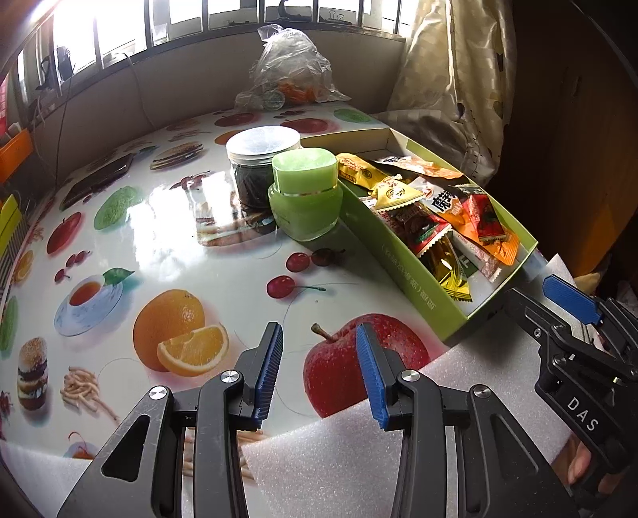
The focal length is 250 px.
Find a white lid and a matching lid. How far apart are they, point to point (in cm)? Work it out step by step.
White lid: pixel (263, 143), depth ≈ 19.5 cm
Matching lid: pixel (306, 173), depth ≈ 15.7 cm
Difference across the image ≈ 6.2 cm
Depth difference = 19.5 - 15.7 = 3.8 cm
Total distance = sqrt(difference across the image^2 + depth difference^2) = sqrt(6.2^2 + 3.8^2) = 7.3 cm
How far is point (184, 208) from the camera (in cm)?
23.0
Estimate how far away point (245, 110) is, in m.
0.431
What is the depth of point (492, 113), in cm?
42.9
